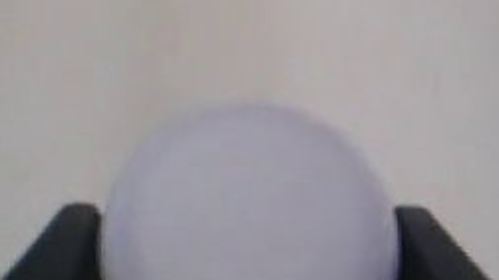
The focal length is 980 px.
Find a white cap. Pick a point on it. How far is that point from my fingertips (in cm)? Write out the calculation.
Where the fingertips would meet: at (245, 276), depth ≈ 12.0 cm
White cap: at (249, 235), depth ≈ 10.6 cm
Forward = object depth - fingertip depth = 10.6 - 12.0 = -1.4 cm
Right of the fingertips ≈ 0.1 cm
Down from the fingertips ≈ -0.8 cm
Total distance = √(forward² + right² + down²) = √((-1.4)² + 0.1² + (-0.8)²) = 1.6 cm
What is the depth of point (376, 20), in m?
0.403
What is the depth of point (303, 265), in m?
0.104
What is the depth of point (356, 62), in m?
0.392
